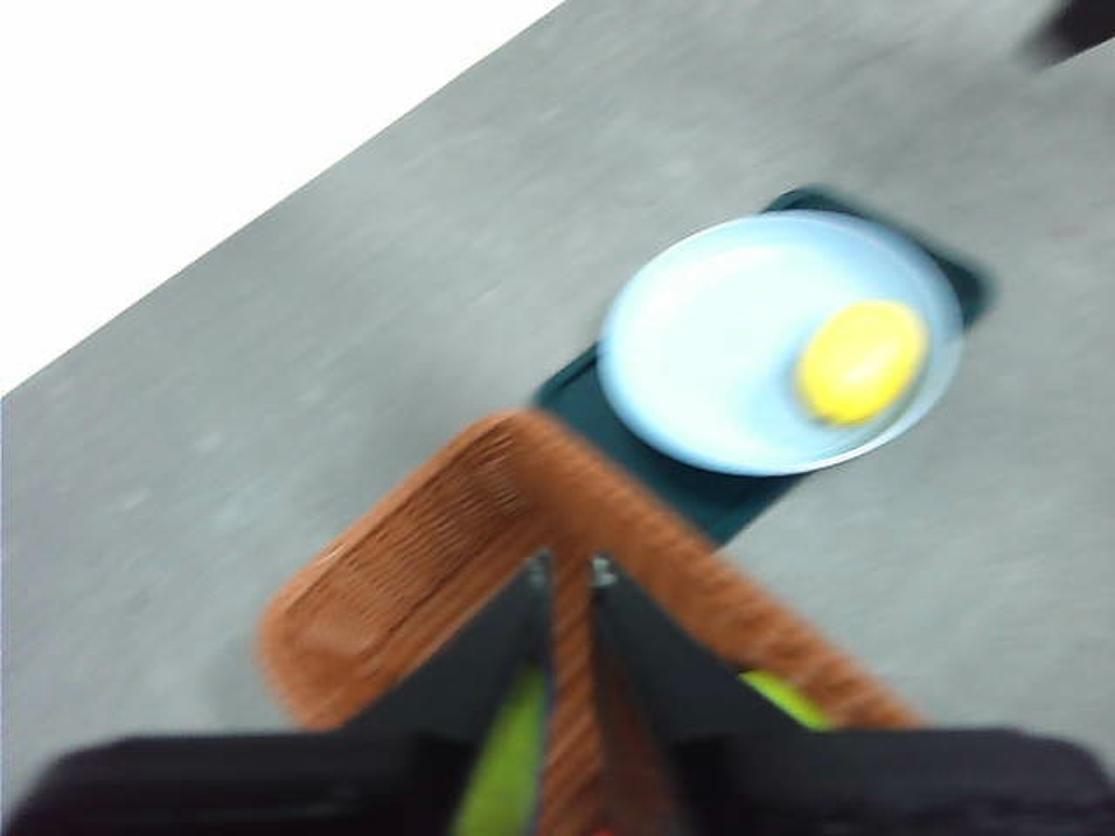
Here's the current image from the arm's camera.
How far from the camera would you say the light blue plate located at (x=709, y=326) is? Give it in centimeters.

around 53.2cm

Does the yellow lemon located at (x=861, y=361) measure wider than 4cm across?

yes

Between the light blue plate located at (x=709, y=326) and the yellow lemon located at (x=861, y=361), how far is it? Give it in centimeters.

around 11.9cm

